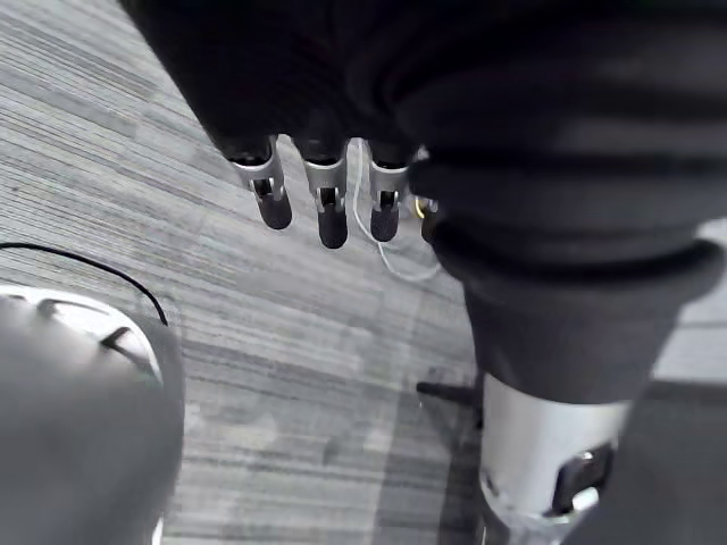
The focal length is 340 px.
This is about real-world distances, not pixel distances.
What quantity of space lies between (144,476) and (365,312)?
0.478m

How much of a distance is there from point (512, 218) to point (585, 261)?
1.7 cm

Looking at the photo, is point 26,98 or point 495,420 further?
point 26,98

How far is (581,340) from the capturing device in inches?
2.81

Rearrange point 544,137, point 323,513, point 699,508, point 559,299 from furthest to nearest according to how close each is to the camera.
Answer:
1. point 323,513
2. point 699,508
3. point 559,299
4. point 544,137

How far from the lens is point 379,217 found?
164 mm

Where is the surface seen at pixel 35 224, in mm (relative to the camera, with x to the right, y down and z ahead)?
(-458, -84, 458)

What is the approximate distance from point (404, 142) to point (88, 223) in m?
0.586

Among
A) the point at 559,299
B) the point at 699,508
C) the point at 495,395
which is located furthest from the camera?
the point at 699,508

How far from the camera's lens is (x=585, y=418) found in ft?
0.285

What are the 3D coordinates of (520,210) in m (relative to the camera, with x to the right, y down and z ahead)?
(0.025, -0.013, 0.059)

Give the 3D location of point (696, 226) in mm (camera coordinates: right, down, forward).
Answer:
(51, -9, 54)

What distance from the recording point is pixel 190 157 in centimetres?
54.9

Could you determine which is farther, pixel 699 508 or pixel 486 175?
pixel 699 508

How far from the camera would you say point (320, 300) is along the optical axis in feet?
2.046

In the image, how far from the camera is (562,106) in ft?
0.135

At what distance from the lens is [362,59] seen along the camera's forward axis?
48 mm

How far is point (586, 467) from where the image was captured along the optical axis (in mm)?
100

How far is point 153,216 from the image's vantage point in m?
0.520

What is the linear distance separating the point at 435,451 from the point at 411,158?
73.1cm

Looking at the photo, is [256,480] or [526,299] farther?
[256,480]

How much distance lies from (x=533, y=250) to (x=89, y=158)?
0.638m

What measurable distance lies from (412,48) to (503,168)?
2.1 cm
